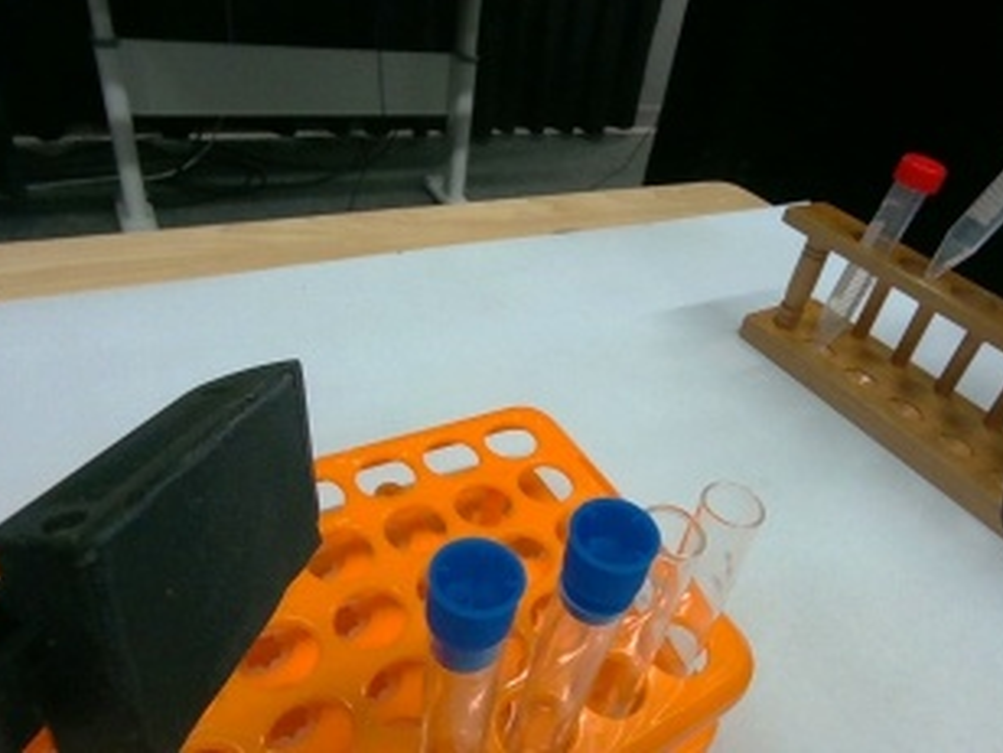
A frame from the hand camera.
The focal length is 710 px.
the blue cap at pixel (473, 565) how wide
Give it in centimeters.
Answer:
1.4 centimeters.
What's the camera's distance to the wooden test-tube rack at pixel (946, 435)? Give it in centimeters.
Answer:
36.3 centimeters.
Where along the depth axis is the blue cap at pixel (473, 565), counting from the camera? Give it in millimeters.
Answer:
120 millimeters.
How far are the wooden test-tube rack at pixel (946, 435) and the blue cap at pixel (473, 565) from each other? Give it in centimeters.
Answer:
31.6 centimeters.
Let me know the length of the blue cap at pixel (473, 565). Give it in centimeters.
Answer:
2.2 centimeters.
